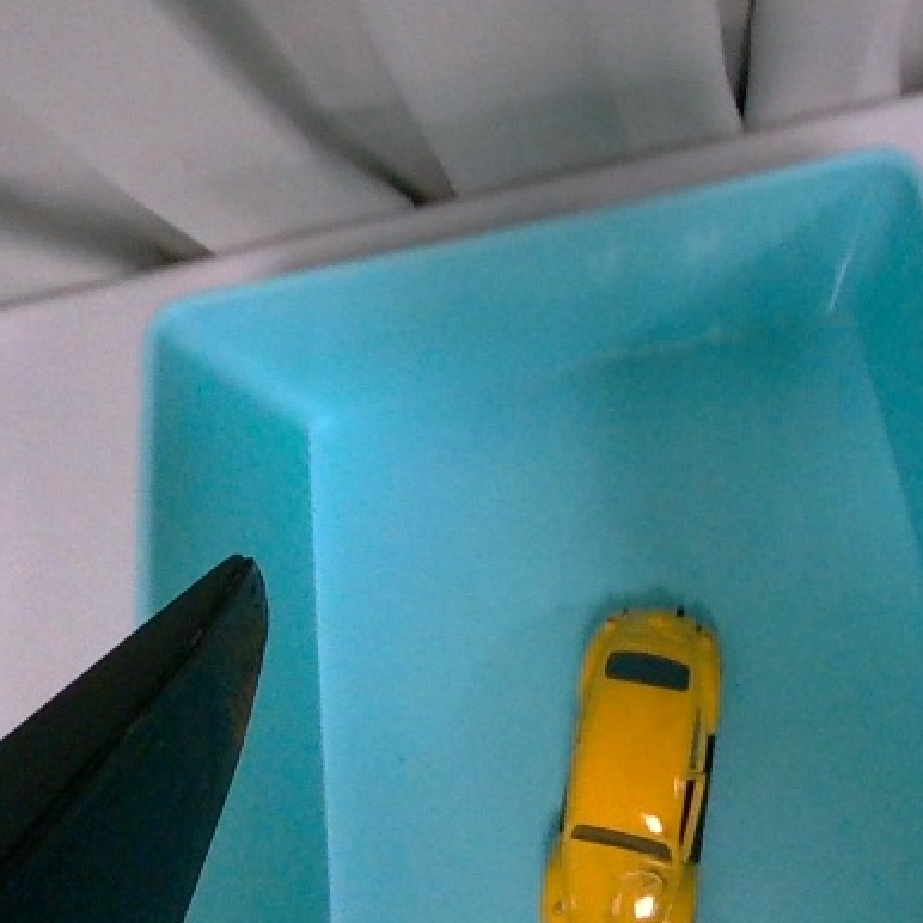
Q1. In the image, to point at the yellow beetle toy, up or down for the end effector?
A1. down

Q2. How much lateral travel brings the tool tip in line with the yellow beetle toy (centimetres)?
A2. 2.0 centimeters right

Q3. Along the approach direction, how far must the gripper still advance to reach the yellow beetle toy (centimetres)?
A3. about 11.0 centimeters

